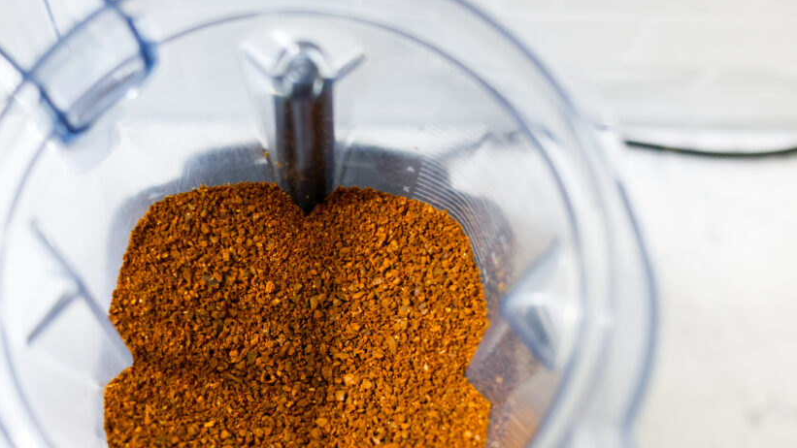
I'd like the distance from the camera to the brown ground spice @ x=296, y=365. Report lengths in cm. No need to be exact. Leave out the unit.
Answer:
33
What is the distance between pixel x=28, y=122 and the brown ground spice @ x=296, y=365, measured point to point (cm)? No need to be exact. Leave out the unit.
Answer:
10
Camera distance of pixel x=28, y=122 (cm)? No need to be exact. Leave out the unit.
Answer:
31
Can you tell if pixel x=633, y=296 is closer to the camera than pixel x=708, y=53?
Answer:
yes
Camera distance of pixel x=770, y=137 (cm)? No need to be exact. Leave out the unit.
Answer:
42
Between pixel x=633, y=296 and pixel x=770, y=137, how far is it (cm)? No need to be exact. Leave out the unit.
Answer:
16
